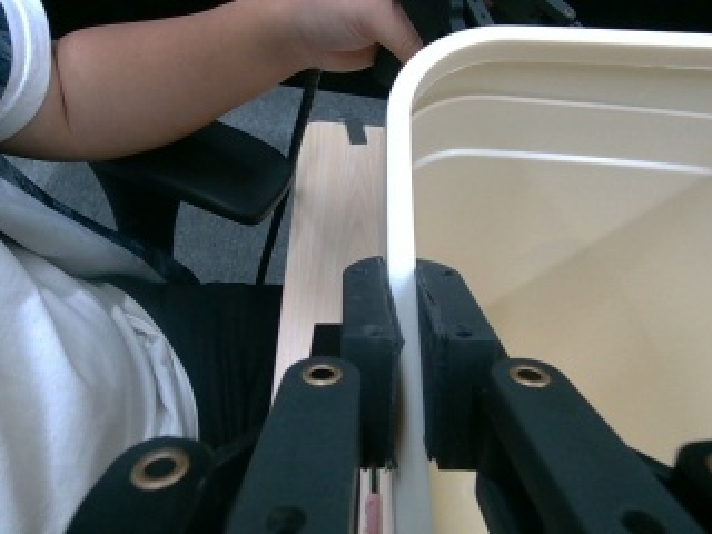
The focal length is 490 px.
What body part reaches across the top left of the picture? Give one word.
Arm
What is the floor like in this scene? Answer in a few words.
Grey, carpet-like floor
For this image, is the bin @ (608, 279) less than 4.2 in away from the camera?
no
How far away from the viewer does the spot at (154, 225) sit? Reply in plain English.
Estimated at 20.7 in.
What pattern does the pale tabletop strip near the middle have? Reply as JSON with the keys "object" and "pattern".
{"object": "tabletop", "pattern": "wood grain"}
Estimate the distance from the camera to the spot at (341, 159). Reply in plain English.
Maybe 22.9 in.
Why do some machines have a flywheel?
A flywheel stores spinning energy, which helps keep the machine's speed steady.
